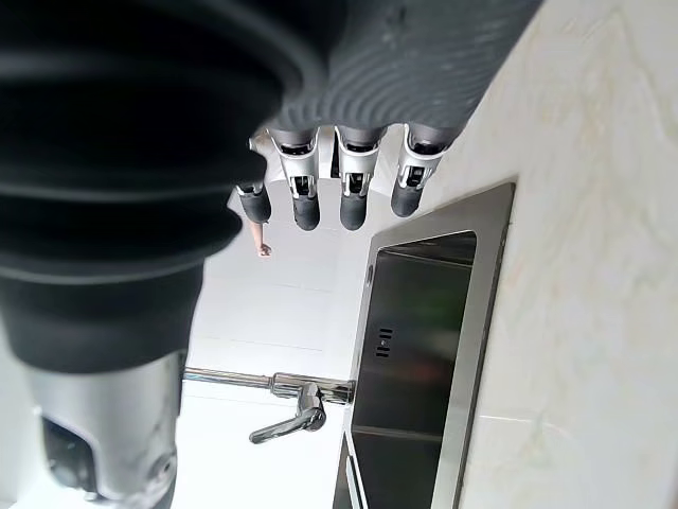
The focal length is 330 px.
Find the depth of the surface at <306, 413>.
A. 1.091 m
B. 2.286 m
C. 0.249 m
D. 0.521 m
D
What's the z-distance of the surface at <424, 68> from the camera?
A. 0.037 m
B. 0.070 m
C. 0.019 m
B
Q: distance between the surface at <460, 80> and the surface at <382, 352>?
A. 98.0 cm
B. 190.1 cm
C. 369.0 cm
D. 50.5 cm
D
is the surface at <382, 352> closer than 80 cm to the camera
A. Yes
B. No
A
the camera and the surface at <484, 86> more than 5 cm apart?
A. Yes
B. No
A
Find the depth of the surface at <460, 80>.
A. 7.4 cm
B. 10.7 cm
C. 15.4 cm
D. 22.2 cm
A
